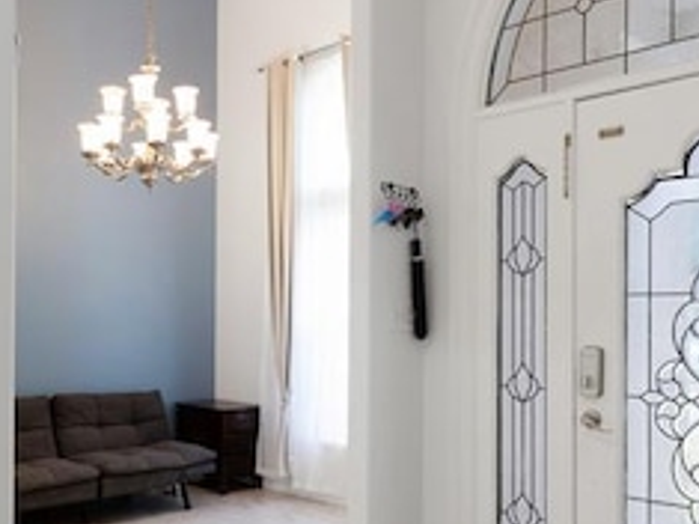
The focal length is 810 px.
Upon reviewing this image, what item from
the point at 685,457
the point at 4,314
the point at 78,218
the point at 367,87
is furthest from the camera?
the point at 78,218

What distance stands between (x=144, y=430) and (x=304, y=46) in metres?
3.09

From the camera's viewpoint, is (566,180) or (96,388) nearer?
(566,180)

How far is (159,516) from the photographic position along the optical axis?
5246 mm

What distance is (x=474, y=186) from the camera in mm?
3296

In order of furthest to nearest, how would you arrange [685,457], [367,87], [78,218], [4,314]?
[78,218], [367,87], [685,457], [4,314]

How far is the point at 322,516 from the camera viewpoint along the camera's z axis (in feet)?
17.6

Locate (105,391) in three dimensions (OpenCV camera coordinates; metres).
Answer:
(-1.82, 0.97, 5.84)

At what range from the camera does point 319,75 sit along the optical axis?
608 centimetres

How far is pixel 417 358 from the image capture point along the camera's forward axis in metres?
3.38

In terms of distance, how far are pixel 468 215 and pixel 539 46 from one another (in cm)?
69

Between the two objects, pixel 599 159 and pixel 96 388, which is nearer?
pixel 599 159

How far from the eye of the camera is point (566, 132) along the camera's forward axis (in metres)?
3.04

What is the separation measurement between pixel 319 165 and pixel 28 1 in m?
2.31

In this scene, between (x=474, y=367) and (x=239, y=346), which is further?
(x=239, y=346)

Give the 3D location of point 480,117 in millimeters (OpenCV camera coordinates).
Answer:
(502, -556, 3292)

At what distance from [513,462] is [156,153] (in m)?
2.61

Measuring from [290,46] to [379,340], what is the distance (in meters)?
3.69

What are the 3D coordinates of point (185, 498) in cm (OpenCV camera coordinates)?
(-117, 168, 554)

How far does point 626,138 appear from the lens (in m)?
2.90

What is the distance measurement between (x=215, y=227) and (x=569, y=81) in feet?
13.7

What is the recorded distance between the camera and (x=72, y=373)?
5730mm

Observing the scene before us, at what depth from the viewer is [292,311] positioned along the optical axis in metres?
6.05
